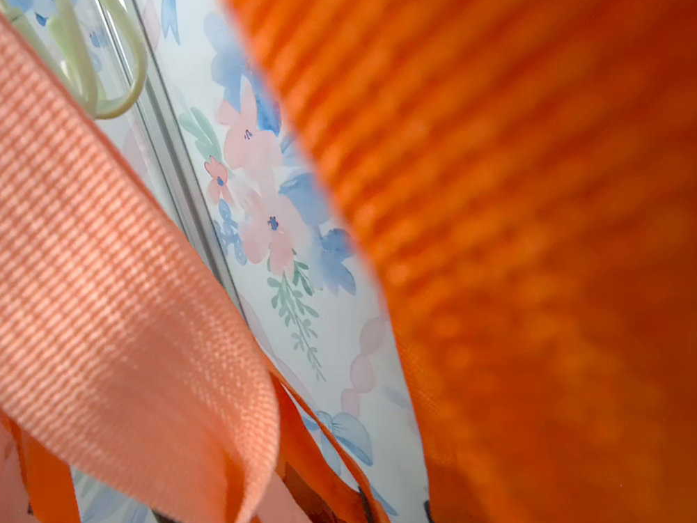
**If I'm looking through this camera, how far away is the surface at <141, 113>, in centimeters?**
About 50.0 cm from the camera.

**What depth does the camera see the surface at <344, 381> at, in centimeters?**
It's 48.4 cm away.

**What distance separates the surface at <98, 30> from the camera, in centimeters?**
Somewhere near 47.5 cm.

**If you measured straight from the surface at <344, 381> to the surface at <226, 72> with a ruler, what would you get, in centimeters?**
Estimated: 30.1 cm.

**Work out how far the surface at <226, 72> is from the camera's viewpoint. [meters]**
It's about 0.425 m away.

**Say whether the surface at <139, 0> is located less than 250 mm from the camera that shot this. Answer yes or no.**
no

